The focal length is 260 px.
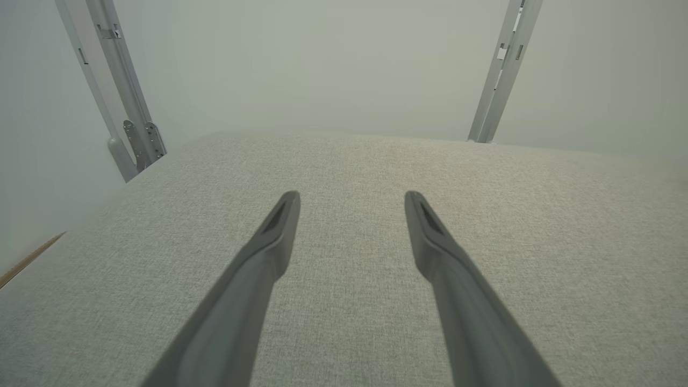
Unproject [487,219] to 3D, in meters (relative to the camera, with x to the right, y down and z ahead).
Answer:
(0.148, 0.035, 0.271)

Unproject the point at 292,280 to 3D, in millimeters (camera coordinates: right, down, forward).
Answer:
(-41, 76, 211)

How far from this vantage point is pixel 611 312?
192mm

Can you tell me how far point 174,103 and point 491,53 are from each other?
876 mm

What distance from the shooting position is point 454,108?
739 mm

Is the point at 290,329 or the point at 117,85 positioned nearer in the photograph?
the point at 290,329

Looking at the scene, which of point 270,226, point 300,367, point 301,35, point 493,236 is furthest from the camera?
point 301,35

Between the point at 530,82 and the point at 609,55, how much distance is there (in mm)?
190

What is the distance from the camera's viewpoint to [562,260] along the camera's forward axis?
230mm

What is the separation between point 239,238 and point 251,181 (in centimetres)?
9.6

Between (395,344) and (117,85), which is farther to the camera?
(117,85)

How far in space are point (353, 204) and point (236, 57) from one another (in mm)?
609

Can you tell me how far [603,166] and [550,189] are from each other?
0.558 feet

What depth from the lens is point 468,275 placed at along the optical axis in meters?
0.068

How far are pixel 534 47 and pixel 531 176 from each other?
19.54 inches

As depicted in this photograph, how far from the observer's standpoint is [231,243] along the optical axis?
241 mm

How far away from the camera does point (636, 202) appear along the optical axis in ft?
1.007

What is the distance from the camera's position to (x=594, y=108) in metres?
0.706

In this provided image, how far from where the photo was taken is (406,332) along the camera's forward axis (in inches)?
7.14

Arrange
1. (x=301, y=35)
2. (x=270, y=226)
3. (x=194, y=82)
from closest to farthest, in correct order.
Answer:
(x=270, y=226), (x=301, y=35), (x=194, y=82)

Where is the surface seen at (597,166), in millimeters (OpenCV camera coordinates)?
(393, -30, 395)

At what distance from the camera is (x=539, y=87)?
2.267 feet

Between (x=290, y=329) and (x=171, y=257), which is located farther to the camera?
(x=171, y=257)
